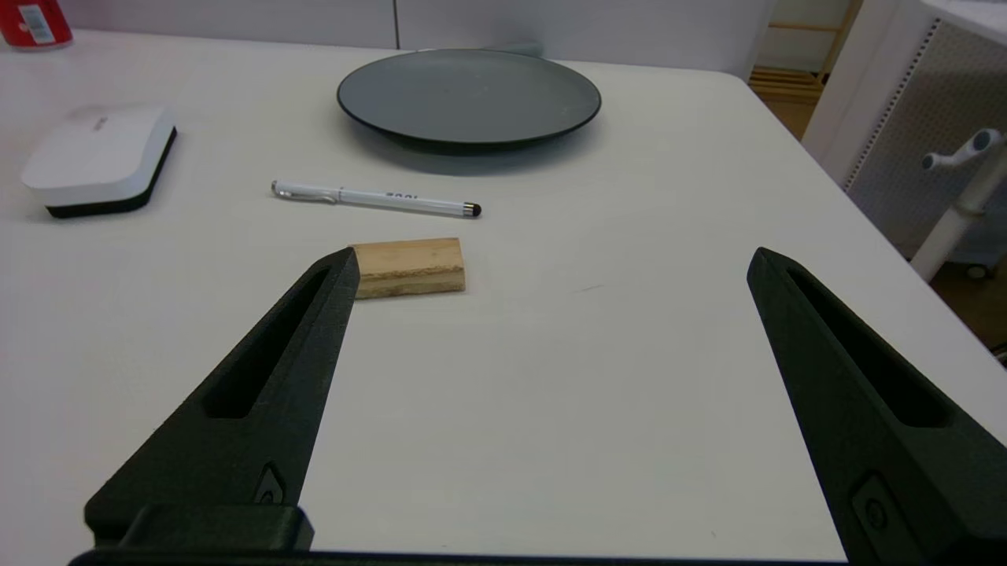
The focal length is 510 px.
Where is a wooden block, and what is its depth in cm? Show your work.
Position in the image: (418, 266)
Edge pixels: (407, 240), (410, 294)
Span in the image = √((410 − 407)² + (294 − 240)²) = 54 px
True span ≈ 2.9 cm
Depth = focal length × true span ÷ span in the image = 510 × 2.9 ÷ 54 = 27.4 cm
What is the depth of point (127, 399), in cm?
20.0
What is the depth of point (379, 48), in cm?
59.9
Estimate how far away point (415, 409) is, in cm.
20.2
